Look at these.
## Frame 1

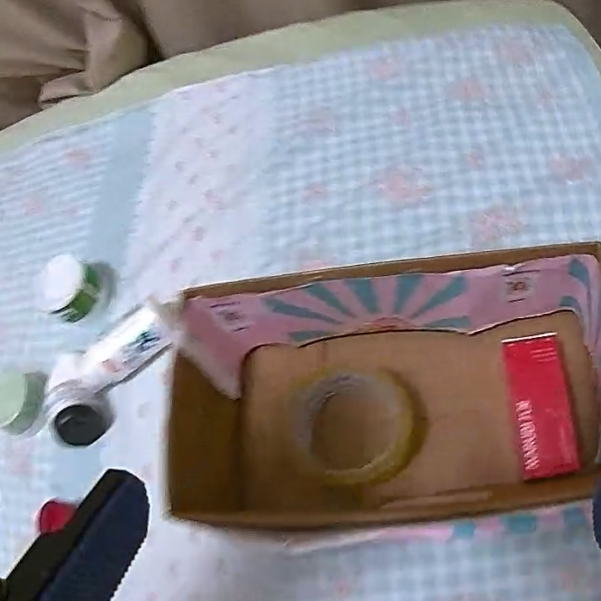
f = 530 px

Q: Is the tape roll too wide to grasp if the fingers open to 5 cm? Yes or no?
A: yes
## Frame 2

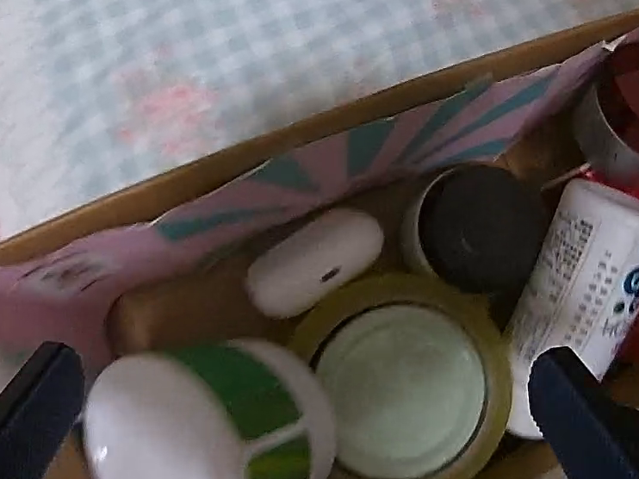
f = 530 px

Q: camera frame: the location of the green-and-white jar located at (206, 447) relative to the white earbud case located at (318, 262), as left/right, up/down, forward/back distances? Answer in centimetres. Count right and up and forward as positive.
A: [-3.6, -5.1, -6.7]
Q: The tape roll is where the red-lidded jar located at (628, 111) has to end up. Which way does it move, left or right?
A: left
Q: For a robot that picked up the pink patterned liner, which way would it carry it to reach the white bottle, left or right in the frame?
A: right
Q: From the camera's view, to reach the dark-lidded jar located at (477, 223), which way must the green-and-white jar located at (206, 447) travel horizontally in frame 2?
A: right
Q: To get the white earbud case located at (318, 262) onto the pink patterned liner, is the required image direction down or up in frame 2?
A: up
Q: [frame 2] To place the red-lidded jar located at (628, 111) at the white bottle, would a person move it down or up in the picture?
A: down
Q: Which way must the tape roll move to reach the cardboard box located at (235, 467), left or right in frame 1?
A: left
